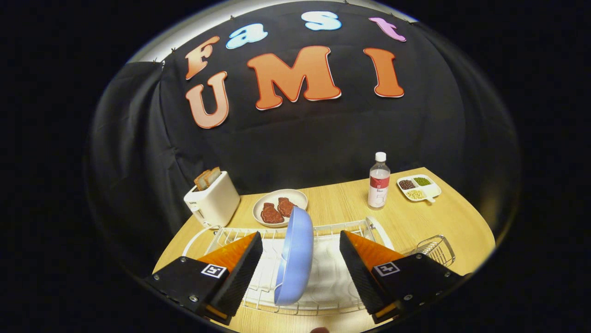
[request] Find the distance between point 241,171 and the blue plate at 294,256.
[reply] 678 mm
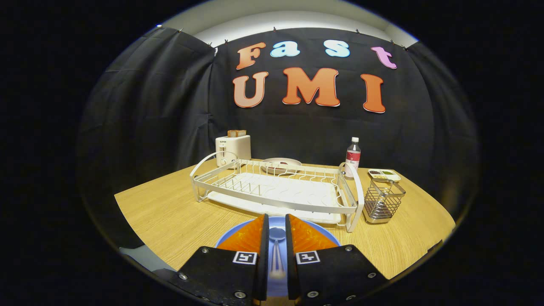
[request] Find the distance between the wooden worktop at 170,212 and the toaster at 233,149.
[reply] 413 mm
